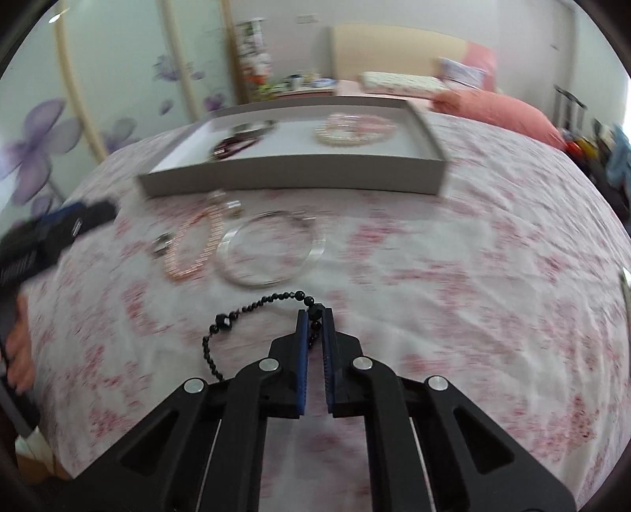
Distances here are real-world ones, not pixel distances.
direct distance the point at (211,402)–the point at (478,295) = 152 mm
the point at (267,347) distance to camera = 123 mm
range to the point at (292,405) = 63 mm
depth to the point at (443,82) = 1413 mm
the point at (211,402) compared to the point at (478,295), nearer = the point at (211,402)
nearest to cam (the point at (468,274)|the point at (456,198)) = the point at (468,274)
